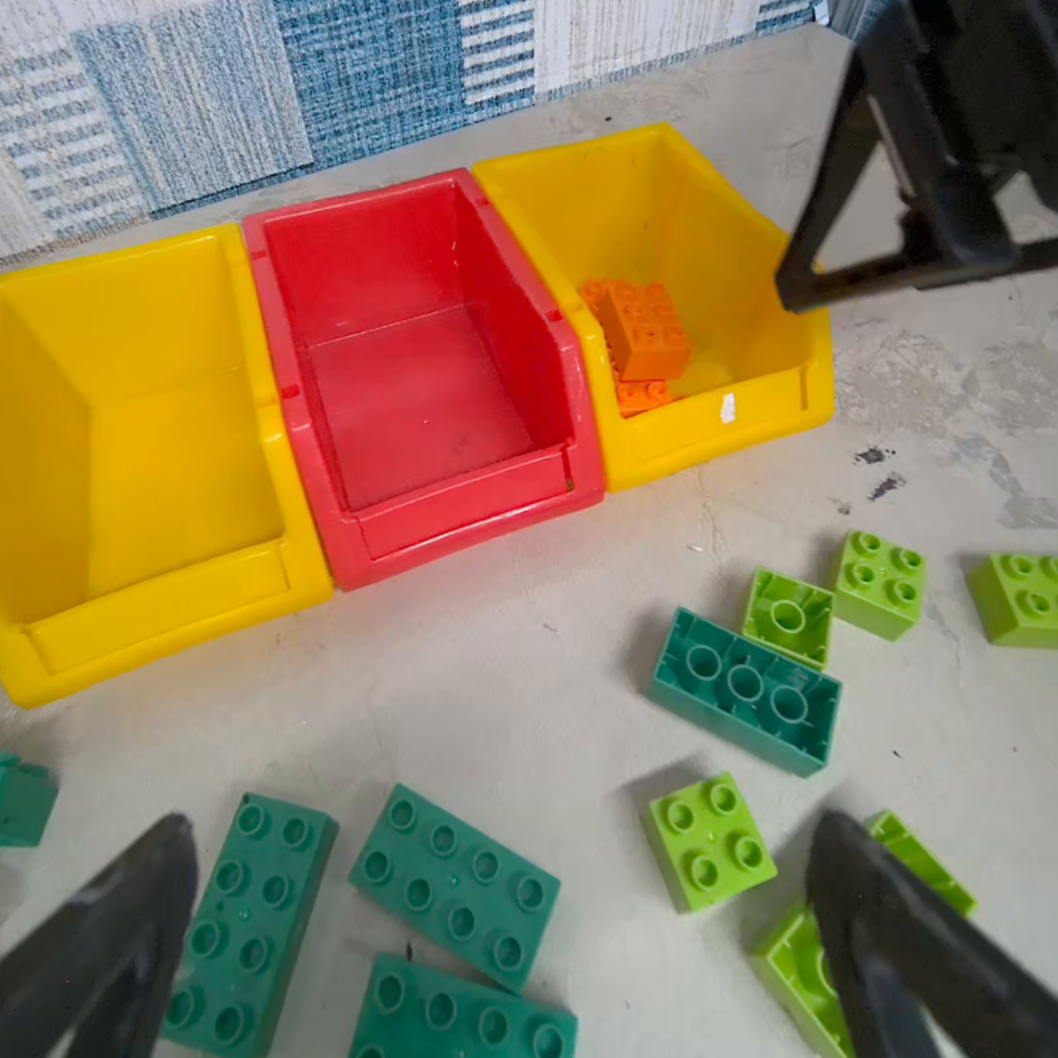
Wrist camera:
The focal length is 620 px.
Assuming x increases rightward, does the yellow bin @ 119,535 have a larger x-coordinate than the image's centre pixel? no
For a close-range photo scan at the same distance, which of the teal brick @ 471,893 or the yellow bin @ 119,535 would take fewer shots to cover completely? the teal brick
